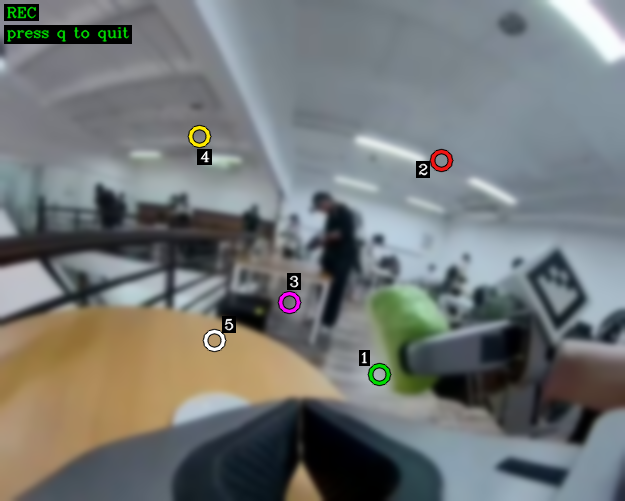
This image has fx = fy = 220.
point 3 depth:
3.6 m
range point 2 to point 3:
4.7 m
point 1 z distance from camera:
1.9 m
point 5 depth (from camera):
0.6 m
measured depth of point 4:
5.8 m
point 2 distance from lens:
4.8 m
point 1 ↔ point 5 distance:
1.9 m
